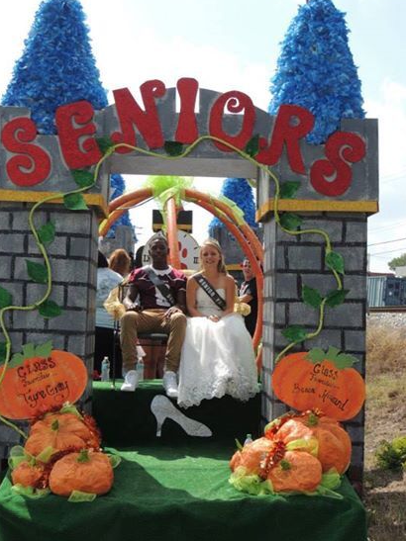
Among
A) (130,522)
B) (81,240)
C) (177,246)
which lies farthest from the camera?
(177,246)

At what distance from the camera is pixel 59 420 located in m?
4.24

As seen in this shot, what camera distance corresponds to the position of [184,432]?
16.9 feet

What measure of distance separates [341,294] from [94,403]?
2.12 meters

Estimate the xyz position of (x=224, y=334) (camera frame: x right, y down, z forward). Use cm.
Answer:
(17, 52, 522)

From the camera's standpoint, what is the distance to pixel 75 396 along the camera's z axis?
14.8ft

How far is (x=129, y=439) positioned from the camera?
514 centimetres

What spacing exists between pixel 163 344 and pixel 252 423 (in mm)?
1478

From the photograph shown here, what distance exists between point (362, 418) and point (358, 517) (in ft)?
3.74

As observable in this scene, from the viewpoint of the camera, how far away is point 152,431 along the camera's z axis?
5130 millimetres

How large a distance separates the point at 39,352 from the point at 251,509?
1.81 meters

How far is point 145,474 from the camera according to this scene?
4.25 m

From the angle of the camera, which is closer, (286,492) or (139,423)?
(286,492)

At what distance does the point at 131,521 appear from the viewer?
11.8 ft

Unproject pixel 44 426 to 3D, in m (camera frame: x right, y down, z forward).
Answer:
(-1.03, 1.02, 4.23)

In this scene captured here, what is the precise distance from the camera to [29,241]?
4.71 metres

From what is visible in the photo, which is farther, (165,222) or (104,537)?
(165,222)

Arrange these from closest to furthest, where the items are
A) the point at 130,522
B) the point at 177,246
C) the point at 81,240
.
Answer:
the point at 130,522, the point at 81,240, the point at 177,246

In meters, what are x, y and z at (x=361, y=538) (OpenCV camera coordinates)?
(0.91, 1.54, 3.70)

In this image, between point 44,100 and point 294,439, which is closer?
point 294,439

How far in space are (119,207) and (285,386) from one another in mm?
3699

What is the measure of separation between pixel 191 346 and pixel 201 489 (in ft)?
4.87

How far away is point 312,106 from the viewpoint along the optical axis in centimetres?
482
